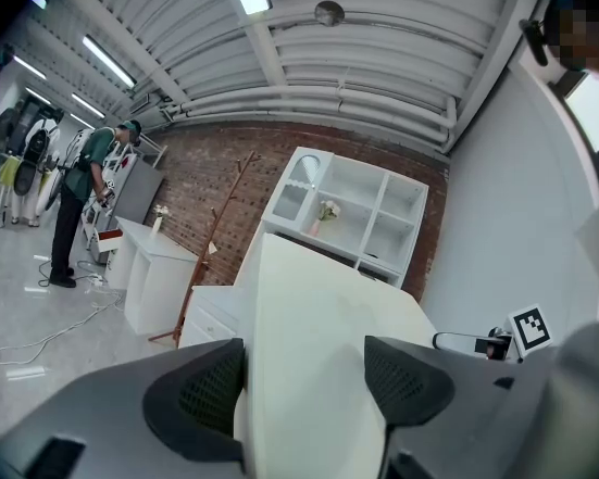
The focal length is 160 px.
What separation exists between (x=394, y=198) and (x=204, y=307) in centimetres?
149.0

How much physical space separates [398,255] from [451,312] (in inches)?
19.95

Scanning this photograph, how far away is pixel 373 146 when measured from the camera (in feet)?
4.809

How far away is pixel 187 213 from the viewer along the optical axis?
1785mm

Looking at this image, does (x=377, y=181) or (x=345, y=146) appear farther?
(x=345, y=146)

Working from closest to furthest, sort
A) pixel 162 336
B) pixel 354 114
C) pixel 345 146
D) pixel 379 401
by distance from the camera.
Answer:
pixel 379 401 → pixel 162 336 → pixel 354 114 → pixel 345 146

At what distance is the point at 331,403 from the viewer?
60 millimetres

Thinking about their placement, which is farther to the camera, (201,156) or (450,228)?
(201,156)

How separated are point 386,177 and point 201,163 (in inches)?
85.88

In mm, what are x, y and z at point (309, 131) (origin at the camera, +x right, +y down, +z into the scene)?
(102, -1193, 1671)

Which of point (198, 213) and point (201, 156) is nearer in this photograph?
point (198, 213)

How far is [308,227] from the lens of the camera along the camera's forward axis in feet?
3.705

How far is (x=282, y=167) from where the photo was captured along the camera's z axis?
5.296 ft

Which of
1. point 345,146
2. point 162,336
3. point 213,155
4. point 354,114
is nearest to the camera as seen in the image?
point 162,336

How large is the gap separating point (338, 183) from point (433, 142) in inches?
38.58

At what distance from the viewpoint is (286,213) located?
111.4 centimetres

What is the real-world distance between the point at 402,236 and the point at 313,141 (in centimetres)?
128.5

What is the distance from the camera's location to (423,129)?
1071 millimetres

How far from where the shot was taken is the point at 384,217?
102.3cm

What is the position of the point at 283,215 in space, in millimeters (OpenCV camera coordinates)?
(-111, -164, 1116)

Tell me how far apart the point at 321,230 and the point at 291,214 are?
0.993 feet

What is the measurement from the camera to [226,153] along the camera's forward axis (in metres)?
1.868

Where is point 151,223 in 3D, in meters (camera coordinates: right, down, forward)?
(-2.132, -0.284, 1.937)
